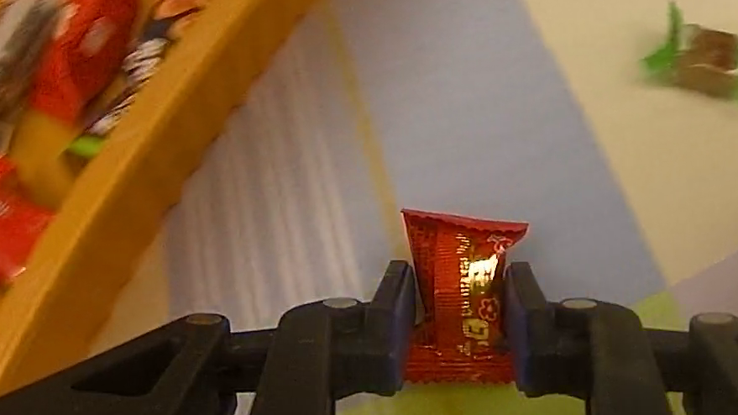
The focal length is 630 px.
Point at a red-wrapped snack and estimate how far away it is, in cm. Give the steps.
Position in the image: (457, 253)
Edges: (461, 381), (465, 218)
Size in pixels = sqrt((465 - 461)^2 + (381 - 218)^2) = 163 px
True size: about 4.1 cm
Distance = focal length * true size / size in pixels = 630 * 4.1 / 163 = 15.8 cm
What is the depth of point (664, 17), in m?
0.231
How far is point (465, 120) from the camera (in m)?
0.208
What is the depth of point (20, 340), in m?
0.103
